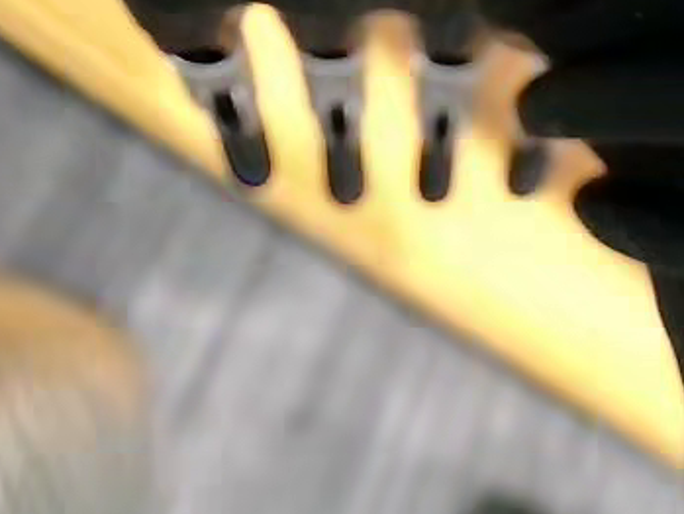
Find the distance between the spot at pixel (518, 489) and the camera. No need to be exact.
77 centimeters.
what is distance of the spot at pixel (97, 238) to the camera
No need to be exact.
54 centimeters.
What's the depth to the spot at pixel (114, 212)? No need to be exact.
55 centimeters.
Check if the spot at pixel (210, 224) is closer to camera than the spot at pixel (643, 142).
No.
